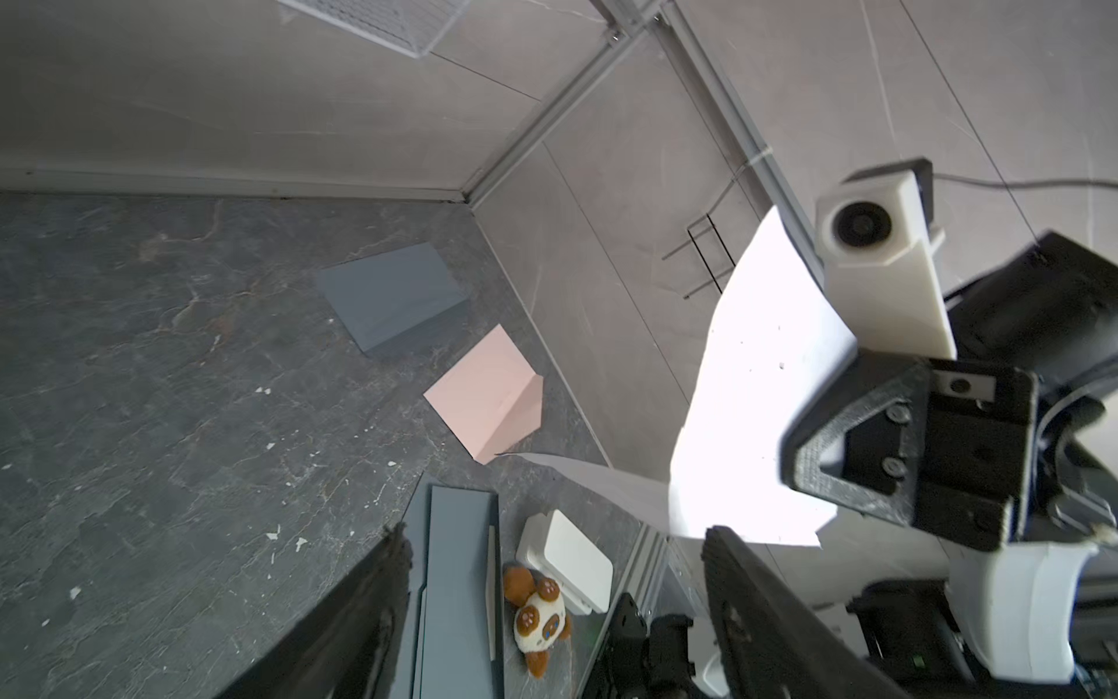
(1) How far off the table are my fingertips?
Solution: 36.9 cm
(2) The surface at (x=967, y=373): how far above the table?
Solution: 47.3 cm
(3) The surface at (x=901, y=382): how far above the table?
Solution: 45.2 cm
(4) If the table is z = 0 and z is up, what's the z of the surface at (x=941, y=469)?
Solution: 45.0 cm
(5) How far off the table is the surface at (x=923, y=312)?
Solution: 47.1 cm
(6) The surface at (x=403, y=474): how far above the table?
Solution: 0.0 cm
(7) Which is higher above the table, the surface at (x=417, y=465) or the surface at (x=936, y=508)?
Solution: the surface at (x=936, y=508)
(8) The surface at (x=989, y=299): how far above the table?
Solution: 50.3 cm
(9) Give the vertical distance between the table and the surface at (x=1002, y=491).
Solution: 46.2 cm
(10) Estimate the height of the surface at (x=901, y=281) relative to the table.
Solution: 47.0 cm
